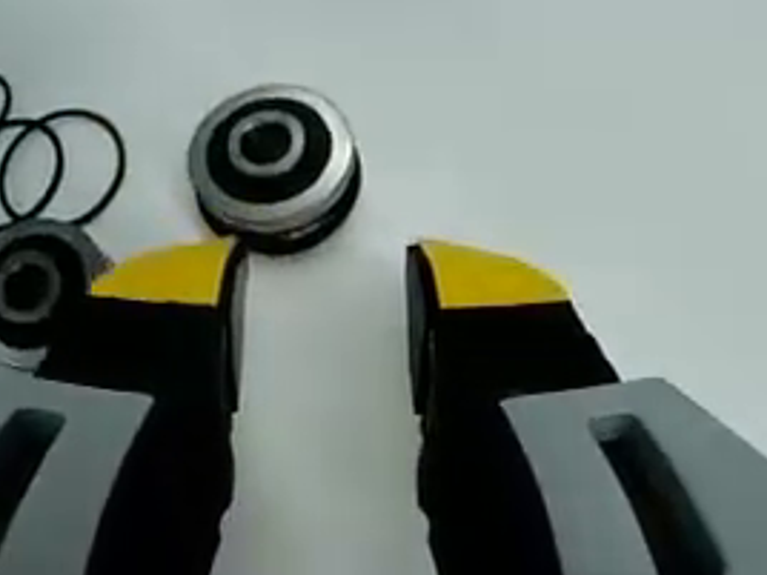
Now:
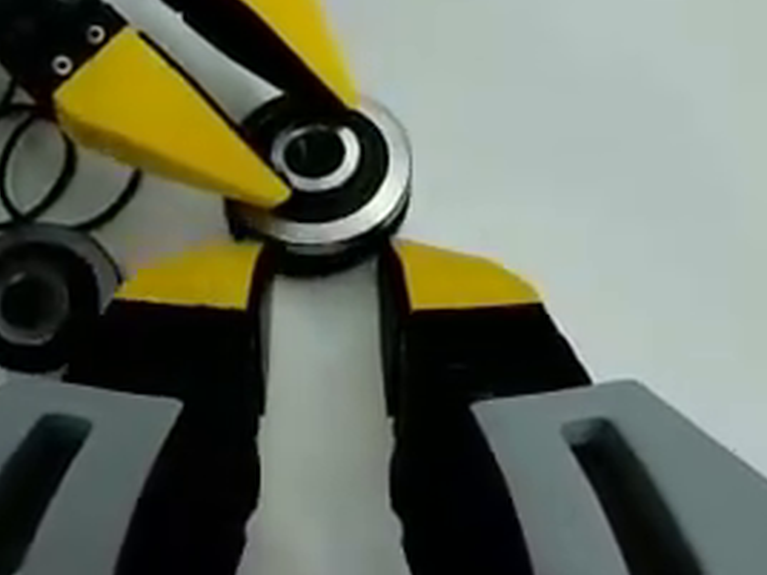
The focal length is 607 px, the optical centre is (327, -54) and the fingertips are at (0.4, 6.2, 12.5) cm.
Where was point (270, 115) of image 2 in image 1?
[232, 110]
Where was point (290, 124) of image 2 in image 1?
[249, 116]
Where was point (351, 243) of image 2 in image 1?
[304, 222]
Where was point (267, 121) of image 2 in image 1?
[229, 115]
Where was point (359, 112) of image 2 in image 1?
[310, 103]
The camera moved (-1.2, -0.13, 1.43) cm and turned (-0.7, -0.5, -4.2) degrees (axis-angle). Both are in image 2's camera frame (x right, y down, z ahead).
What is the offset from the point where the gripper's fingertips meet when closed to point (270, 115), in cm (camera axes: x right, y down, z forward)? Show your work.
Match in image 1: (232, 110)
Lens distortion: small
Without the rotation = (232, 110) rotated by (0.7, 0.5, 4.2) degrees = (226, 95)
Disparity in x = 226 - 270 = -44 px
Pixels from centre = 226 - 327 = -101 px
Depth = (focal length * move right - pixels from centre * move ahead) / disparity = (607 * (-1.2) - (-101) * 1.43) / (-44) = (-728.4 - (-144.43)) / (-44) = -583.97 / (-44) = 13.3 cm
Right of the camera = (x - centre x) * depth / focal length = (270 - 327) * 13.3 / 607 = -1.2 cm
Down from the camera = (y - centre y) * depth / focal length = (115 - (-54)) * 13.3 / 607 = 3.7 cm
From the fingertips = (right, down, depth) - fingertips = (-1.2, 3.7, 13.3) - (0.4, 6.2, 12.5) = (-1.6, -2.5, 0.8) cm
Is that point where the fingertips would close? no
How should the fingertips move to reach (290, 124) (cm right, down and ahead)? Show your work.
Match in image 1: (249, 116)
Lens distortion: small
Without the rotation = (249, 116) rotated by (0.7, 0.5, 4.2) degrees = (243, 102)
Disparity in x = 243 - 290 = -47 px
Pixels from centre = 243 - 327 = -84 px
Depth = (focal length * move right - pixels from centre * move ahead) / disparity = (607 * (-1.2) - (-84) * 1.43) / (-47) = (-728.4 - (-120.12)) / (-47) = -608.28 / (-47) = 12.9 cm
Right of the camera = (x - centre x) * depth / focal length = (290 - 327) * 12.9 / 607 = -0.8 cm
Down from the camera = (y - centre y) * depth / focal length = (124 - (-54)) * 12.9 / 607 = 3.8 cm
From the fingertips = (right, down, depth) - fingertips = (-0.8, 3.8, 12.9) - (0.4, 6.2, 12.5) = (-1.2, -2.4, 0.4) cm
Is that point where the fingertips would close? no
